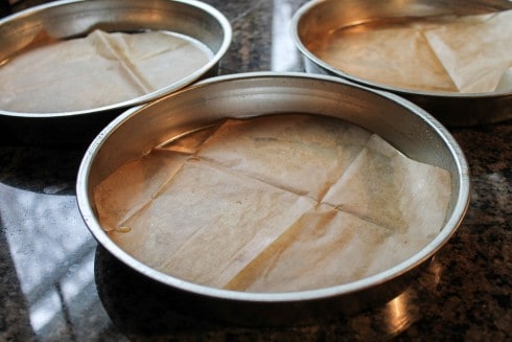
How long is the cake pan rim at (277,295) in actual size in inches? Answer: 8.0 in
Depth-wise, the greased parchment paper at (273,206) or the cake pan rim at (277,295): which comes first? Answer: The cake pan rim
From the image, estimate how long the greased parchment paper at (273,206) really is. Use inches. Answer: 8.7 in
